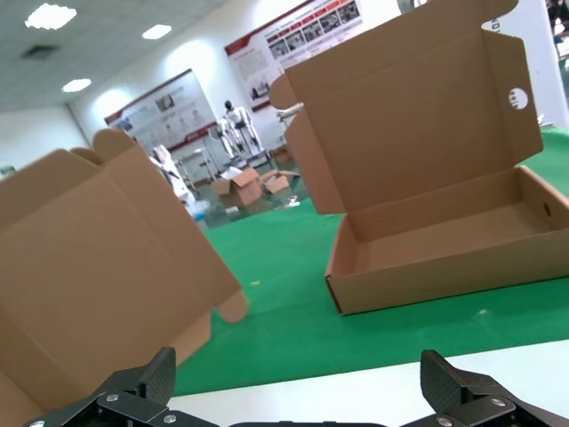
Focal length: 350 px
I need to know which is nearer the camera, the open box at <444, 241> or the leaning boxes at <99, 286>.
leaning boxes
For this image, determine the depth of the point at <262, 370>. Measure in cm. Leave out the unit.
36.9
what is distance of the point at <469, 84> to the camera
Measure in cm. Leave out the unit.
46.6
Which one is closer up, the point at <476, 261> or the point at <318, 173>?
point at <476, 261>
